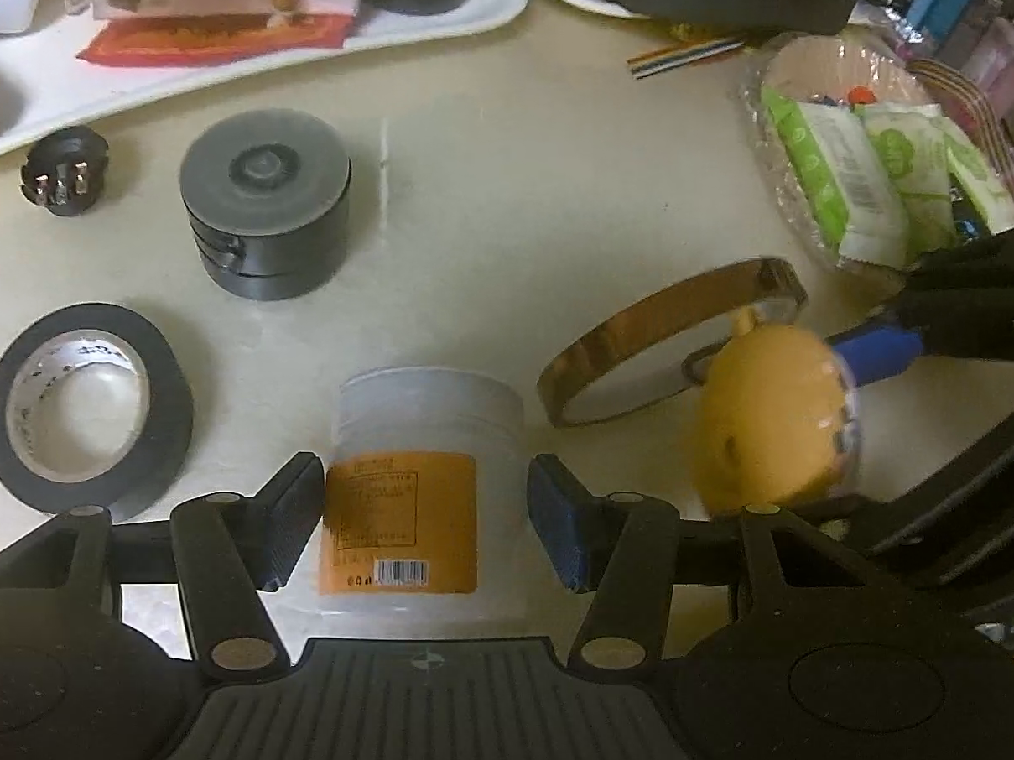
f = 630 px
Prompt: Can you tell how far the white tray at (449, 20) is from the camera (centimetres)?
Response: 30 centimetres

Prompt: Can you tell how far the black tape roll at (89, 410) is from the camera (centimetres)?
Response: 19 centimetres

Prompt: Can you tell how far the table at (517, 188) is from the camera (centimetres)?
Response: 26 centimetres

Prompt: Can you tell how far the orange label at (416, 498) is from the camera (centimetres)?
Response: 13 centimetres

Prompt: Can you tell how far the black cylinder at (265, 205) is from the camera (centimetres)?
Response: 19 centimetres

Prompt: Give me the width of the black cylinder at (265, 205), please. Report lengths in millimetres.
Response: 54 millimetres

